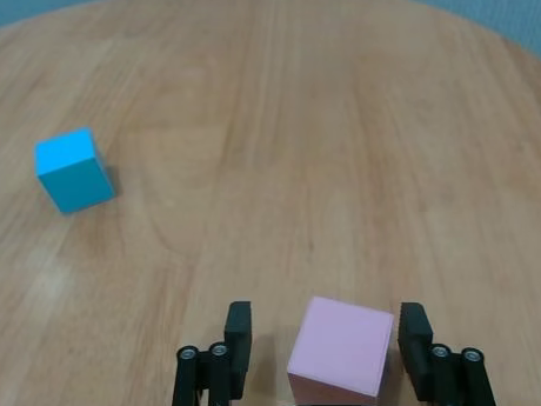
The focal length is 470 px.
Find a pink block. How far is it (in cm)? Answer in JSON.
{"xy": [341, 347], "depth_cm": 15.5}
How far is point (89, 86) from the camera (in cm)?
35.2
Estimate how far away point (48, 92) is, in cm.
35.2
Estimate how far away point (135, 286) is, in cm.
21.8
